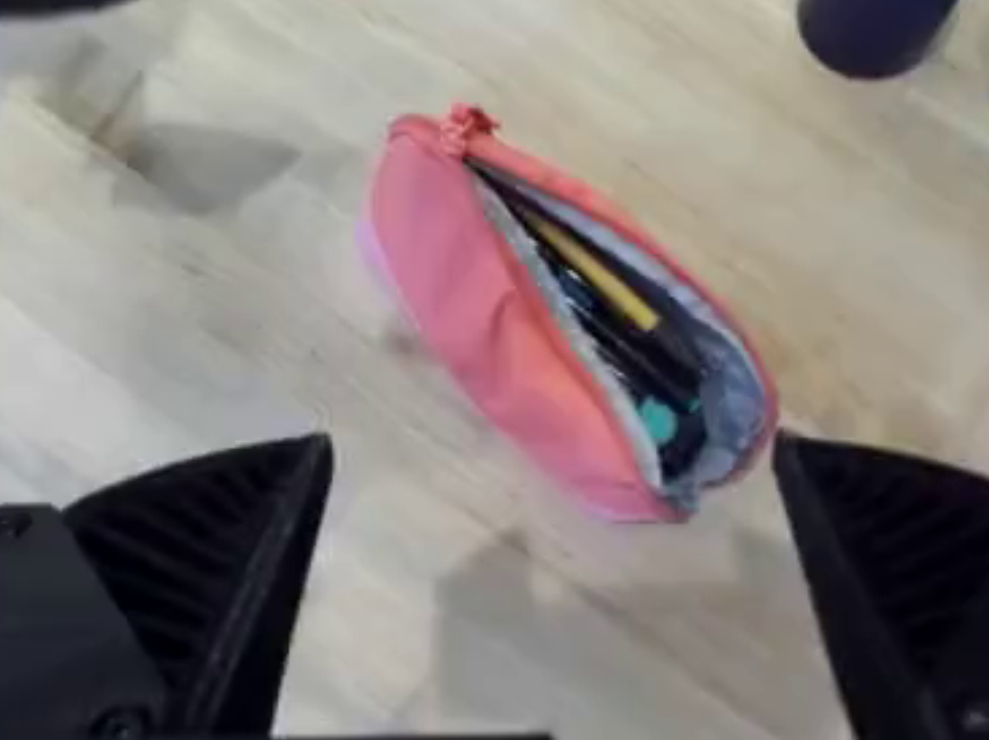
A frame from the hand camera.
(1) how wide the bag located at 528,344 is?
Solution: 11.3 cm
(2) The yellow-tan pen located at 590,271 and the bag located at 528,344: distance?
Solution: 5.3 cm
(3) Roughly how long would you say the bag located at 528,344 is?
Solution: 22.3 cm
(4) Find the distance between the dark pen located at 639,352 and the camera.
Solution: 47.1 cm
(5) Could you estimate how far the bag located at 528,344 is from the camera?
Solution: 43.5 cm
